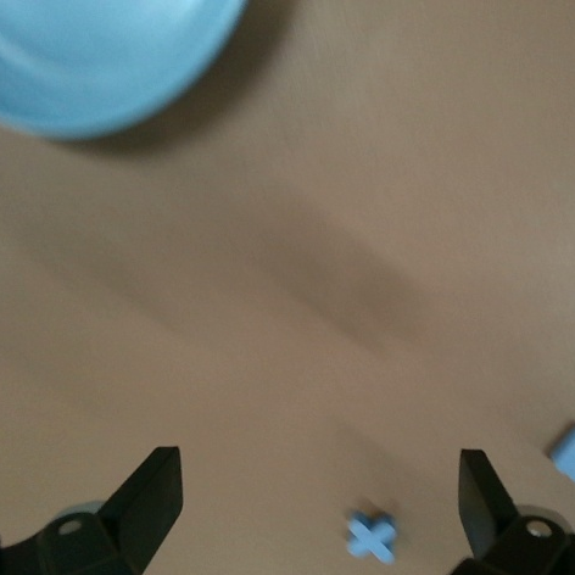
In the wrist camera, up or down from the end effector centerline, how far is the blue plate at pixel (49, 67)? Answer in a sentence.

Move 16.4 cm up.

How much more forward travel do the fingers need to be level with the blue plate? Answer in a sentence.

That'd be 6.8 cm.

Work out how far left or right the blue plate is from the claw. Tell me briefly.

Probably 13.0 cm left.

